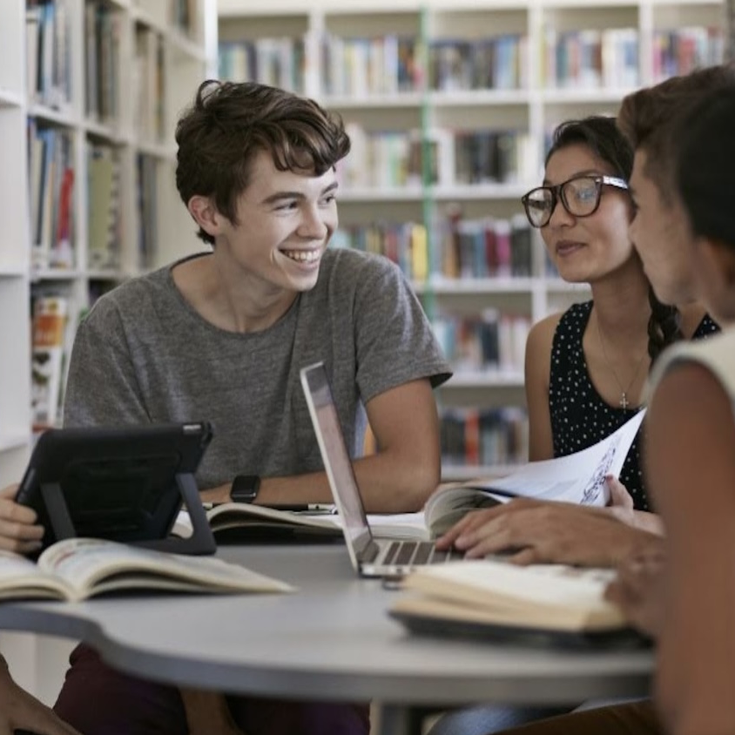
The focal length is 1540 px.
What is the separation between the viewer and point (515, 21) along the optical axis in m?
7.16

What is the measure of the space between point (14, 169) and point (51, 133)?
31 centimetres

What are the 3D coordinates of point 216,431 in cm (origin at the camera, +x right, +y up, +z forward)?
(-22, -9, 224)

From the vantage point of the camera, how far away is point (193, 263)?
94.5 inches

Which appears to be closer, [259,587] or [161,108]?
[259,587]

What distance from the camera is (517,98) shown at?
22.8 ft

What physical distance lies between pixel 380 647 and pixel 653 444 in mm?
249

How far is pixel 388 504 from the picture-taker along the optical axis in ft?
6.89

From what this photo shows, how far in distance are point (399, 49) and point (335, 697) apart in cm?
619

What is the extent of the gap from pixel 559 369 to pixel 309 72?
16.0ft

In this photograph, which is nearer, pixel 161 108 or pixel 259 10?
pixel 161 108

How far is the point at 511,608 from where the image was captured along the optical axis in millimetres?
1090

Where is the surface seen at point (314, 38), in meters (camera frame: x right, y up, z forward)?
(-0.24, 1.49, 6.98)

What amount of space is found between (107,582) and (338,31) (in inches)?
243

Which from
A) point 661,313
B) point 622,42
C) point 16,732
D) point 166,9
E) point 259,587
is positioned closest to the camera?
point 259,587

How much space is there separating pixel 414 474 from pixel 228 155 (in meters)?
0.55

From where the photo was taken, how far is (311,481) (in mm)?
2083

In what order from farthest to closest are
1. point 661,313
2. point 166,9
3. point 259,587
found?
point 166,9
point 661,313
point 259,587

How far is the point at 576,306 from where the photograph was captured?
7.83 feet

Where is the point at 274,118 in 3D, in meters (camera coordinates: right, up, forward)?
(-0.13, 0.36, 2.23)

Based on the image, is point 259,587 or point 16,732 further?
point 16,732

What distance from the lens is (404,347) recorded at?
222 cm

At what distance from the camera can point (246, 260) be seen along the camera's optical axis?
2272mm
